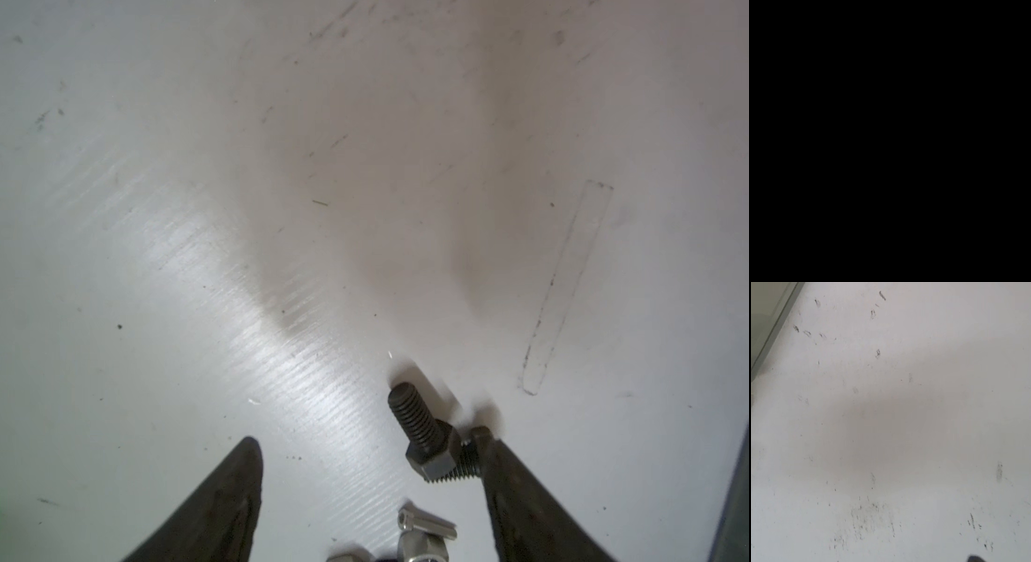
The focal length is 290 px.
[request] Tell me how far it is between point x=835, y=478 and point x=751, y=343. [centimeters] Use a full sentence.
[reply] The real-world distance between point x=835, y=478 and point x=751, y=343 is approximately 16.0 cm.
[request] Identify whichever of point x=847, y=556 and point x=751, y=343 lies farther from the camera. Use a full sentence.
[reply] Of the two, point x=847, y=556 and point x=751, y=343, the farther is point x=751, y=343.
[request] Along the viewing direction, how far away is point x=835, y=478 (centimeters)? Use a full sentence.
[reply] The camera is separated from point x=835, y=478 by 24.8 cm.
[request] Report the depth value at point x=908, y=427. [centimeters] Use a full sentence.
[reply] In camera coordinates, point x=908, y=427 has a depth of 26.8 cm.
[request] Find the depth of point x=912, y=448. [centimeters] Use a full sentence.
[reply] The photo places point x=912, y=448 at a depth of 26.2 cm.
